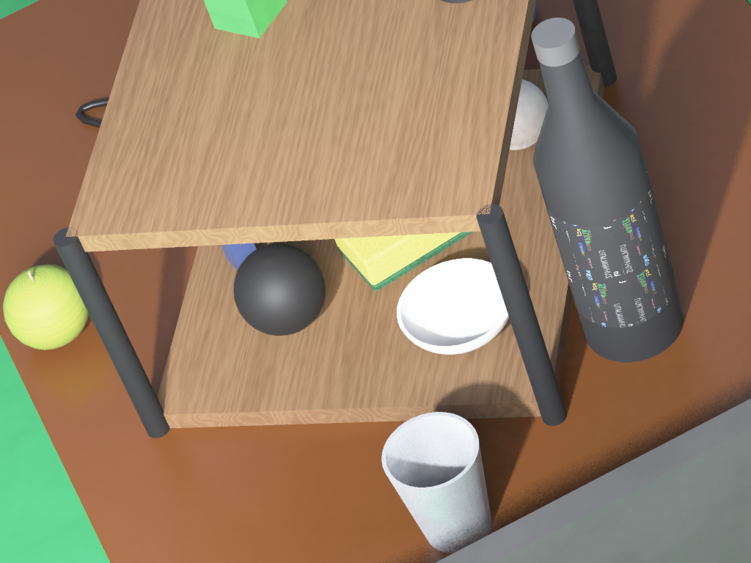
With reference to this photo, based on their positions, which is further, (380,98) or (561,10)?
(561,10)

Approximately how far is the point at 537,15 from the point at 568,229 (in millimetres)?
421

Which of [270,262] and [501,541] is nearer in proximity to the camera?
[501,541]

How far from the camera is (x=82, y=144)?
2367mm

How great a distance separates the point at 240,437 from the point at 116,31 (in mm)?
512

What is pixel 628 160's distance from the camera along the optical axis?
1.919 m

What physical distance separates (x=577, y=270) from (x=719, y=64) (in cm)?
32.7

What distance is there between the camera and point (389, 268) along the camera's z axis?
213.1 centimetres

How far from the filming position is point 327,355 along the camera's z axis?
2107 millimetres

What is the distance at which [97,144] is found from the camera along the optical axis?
202.6 cm

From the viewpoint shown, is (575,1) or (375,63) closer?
(375,63)

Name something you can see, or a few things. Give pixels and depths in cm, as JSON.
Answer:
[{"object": "bowl", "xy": [452, 307], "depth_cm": 210.2}, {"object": "ball", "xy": [279, 289], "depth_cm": 208.1}]

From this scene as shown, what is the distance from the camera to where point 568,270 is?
200.4 cm

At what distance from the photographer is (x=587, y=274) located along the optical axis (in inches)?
78.17

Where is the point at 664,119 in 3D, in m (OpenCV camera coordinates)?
(0.231, -0.130, 2.211)

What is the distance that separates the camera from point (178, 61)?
6.778ft

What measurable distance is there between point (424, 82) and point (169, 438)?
0.352 metres

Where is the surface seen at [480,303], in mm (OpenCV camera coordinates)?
(80, 16, 2098)
